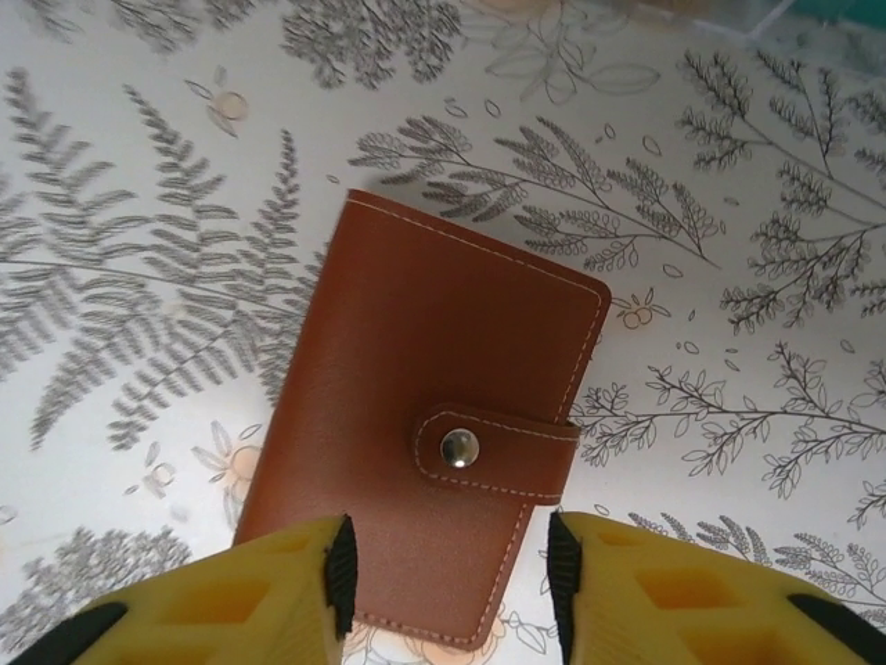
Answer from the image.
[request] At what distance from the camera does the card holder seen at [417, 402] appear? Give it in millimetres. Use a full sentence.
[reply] The depth of the card holder seen at [417, 402] is 137 millimetres.
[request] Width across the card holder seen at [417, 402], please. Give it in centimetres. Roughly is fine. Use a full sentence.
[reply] The card holder seen at [417, 402] has a width of 8 centimetres.
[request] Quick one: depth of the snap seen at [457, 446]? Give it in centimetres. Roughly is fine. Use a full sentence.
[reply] The estimated depth of the snap seen at [457, 446] from the camera is 13 centimetres.
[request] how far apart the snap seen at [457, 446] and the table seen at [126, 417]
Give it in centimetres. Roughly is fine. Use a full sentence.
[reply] Going straight from the snap seen at [457, 446] to the table seen at [126, 417] covers 9 centimetres.
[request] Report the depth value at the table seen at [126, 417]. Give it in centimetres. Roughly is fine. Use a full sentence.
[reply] Along the camera's viewing axis, the table seen at [126, 417] is 15 centimetres out.
